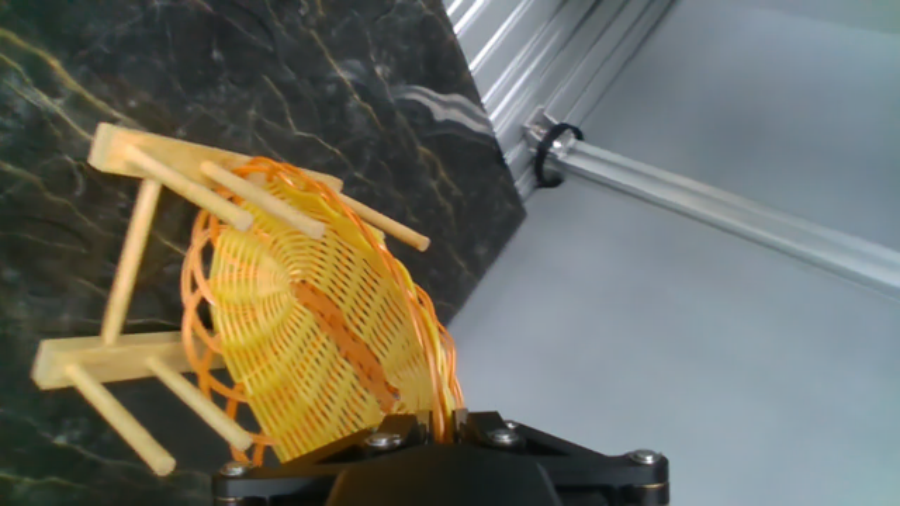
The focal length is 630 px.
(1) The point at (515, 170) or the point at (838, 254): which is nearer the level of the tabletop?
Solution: The point at (515, 170).
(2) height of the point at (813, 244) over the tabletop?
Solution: 27.8 cm.
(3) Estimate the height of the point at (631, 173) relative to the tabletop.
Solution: 11.5 cm.
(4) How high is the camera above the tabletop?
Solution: 30.0 cm.
